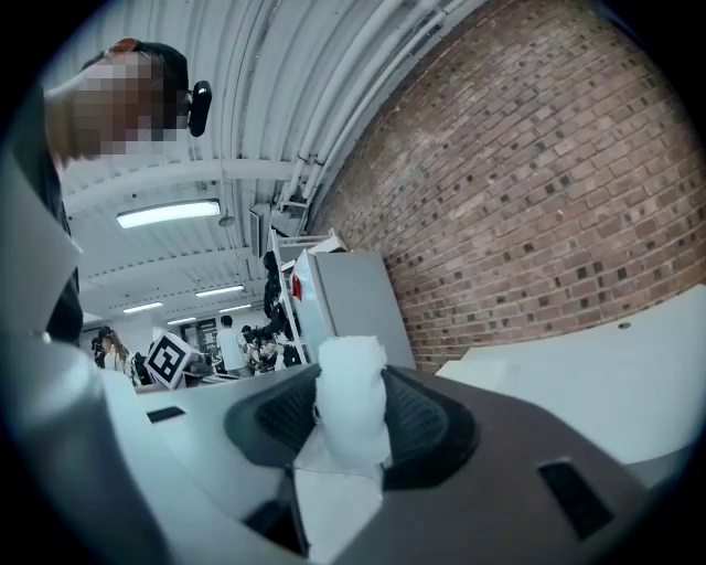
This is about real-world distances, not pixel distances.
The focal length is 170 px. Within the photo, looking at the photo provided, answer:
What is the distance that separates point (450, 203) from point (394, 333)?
830mm

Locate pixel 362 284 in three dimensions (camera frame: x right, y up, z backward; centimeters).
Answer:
(4.7, -0.3, -100.1)

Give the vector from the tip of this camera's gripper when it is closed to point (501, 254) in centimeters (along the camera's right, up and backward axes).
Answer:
(67.3, 18.7, -49.8)

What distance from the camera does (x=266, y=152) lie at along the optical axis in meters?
1.381

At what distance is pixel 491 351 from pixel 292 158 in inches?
95.16

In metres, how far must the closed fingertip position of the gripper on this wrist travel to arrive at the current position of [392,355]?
0.967

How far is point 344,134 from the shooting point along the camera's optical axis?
107.8 cm

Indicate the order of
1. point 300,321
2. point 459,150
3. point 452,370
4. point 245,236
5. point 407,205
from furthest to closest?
point 245,236 > point 300,321 > point 407,205 > point 459,150 > point 452,370

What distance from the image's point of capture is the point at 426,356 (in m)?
1.036

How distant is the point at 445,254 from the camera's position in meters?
0.842

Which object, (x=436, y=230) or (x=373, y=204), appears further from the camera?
(x=373, y=204)

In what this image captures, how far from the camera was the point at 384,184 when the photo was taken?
1.107m

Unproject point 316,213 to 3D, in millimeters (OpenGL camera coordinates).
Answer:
(-524, 955, -2125)

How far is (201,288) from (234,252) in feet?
5.369

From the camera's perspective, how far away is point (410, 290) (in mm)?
1077

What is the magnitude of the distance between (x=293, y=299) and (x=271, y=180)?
1.600m

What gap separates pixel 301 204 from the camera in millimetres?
1872

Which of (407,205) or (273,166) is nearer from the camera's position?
(407,205)

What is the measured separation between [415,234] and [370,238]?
43.6 cm

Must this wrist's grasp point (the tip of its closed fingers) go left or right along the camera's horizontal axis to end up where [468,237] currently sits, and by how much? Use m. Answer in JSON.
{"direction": "right", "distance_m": 0.576}

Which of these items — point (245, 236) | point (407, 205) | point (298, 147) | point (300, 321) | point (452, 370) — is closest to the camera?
point (452, 370)

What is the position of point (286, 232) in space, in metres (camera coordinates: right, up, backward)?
(-0.988, 0.745, -2.245)

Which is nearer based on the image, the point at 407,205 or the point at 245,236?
the point at 407,205

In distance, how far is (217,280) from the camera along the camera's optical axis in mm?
3222

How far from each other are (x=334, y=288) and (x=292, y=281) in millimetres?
336

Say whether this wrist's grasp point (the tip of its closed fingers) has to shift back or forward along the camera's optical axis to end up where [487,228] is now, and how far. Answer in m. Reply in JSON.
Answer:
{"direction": "forward", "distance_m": 0.533}

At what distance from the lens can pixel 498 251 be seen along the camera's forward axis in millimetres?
614
